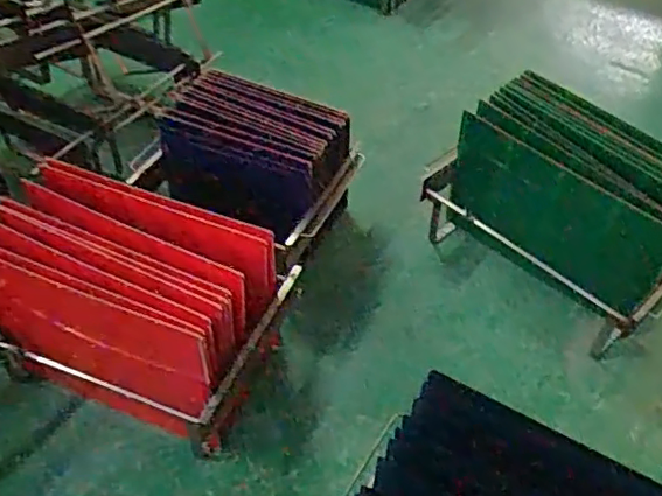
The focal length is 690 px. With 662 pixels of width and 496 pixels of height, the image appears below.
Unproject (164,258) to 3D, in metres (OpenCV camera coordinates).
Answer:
(-0.335, 0.021, 1.423)

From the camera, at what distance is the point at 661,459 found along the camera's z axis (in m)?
1.60

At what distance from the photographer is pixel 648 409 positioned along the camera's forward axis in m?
1.67

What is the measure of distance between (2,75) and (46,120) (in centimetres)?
16.6

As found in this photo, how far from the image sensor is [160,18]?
7.954 ft

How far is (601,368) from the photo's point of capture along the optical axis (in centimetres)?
170.7

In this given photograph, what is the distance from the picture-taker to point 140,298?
1.34m

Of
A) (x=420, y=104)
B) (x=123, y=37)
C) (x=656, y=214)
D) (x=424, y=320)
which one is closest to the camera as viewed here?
(x=656, y=214)

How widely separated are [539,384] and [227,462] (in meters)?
0.78

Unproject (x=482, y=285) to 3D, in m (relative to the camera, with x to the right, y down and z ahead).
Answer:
(0.435, 0.107, 1.945)

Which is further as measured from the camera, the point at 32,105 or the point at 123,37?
the point at 123,37

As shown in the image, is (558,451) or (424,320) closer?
(558,451)

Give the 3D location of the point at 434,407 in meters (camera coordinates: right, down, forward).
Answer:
(0.179, 0.274, 1.176)

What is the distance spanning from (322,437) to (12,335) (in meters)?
0.70

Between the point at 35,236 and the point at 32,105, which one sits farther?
the point at 32,105

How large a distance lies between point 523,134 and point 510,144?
0.04 metres

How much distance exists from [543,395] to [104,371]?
1030 millimetres

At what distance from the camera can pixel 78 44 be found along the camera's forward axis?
209.5 centimetres

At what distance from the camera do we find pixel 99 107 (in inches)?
83.45

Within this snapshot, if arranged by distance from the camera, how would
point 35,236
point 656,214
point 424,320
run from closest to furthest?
point 35,236 < point 656,214 < point 424,320

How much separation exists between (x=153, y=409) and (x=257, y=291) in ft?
1.16

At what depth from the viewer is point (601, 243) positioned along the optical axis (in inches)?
70.47

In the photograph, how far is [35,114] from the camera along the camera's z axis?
2.10m
